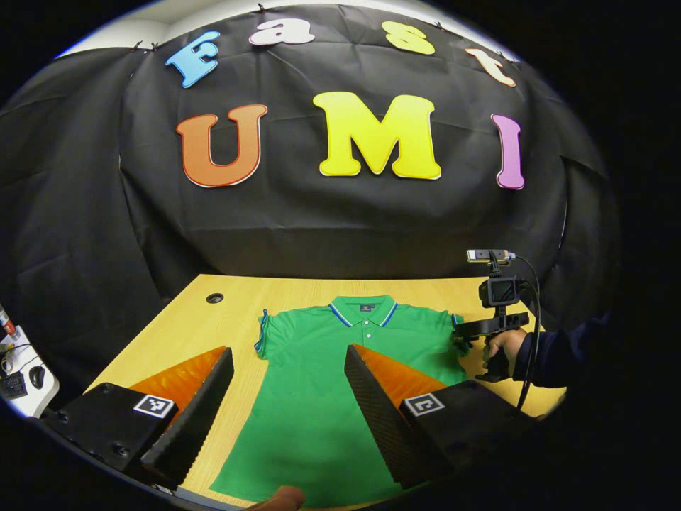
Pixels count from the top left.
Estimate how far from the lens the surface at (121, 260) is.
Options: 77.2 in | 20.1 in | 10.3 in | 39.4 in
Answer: 20.1 in
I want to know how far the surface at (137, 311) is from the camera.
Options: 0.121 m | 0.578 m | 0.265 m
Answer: 0.578 m
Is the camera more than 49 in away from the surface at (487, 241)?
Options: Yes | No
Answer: No
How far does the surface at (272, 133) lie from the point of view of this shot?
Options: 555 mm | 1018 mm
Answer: 555 mm
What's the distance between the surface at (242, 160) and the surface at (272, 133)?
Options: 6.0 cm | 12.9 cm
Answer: 12.9 cm
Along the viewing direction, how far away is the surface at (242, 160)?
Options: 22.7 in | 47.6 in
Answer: 22.7 in
